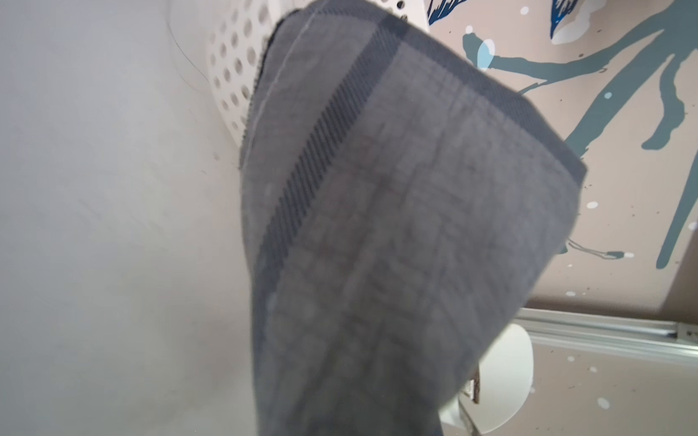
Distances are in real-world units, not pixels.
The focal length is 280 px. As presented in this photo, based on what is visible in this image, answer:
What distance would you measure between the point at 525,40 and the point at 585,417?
1.617 ft

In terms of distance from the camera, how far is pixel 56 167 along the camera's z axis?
0.12m

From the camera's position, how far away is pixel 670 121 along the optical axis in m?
0.28

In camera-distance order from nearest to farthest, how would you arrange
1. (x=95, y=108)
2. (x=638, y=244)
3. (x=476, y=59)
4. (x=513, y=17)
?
(x=95, y=108) < (x=513, y=17) < (x=476, y=59) < (x=638, y=244)

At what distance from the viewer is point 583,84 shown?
0.29 meters

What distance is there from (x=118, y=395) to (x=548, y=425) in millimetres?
543

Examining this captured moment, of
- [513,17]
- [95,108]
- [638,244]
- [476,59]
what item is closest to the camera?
[95,108]

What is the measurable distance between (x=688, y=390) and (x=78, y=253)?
67.7 centimetres

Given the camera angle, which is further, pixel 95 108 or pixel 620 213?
pixel 620 213

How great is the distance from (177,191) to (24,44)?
7.3 centimetres

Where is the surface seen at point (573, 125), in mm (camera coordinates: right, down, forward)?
(258, -99, 316)

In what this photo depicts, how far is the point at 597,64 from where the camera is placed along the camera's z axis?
0.918ft

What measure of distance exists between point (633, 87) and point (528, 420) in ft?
1.46

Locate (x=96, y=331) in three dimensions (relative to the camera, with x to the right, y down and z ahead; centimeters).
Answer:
(-11.3, 4.8, 13.0)

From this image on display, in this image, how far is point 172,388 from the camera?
15.8cm

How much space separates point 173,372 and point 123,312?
4.4 centimetres

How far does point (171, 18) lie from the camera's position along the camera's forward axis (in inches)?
6.24

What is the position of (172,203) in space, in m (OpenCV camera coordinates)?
(-0.096, -0.007, 0.158)

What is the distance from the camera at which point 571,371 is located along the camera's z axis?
1.449ft

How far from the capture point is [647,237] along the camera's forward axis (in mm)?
347

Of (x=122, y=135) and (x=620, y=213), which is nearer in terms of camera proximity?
(x=122, y=135)

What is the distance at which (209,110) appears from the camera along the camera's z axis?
0.581 feet

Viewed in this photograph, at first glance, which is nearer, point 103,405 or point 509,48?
point 103,405
